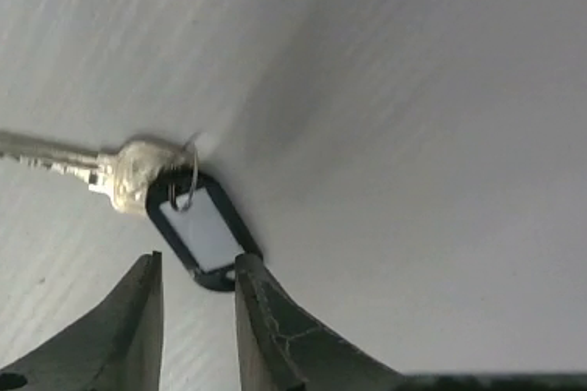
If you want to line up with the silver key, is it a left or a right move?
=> Left.
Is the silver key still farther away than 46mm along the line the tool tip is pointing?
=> No.
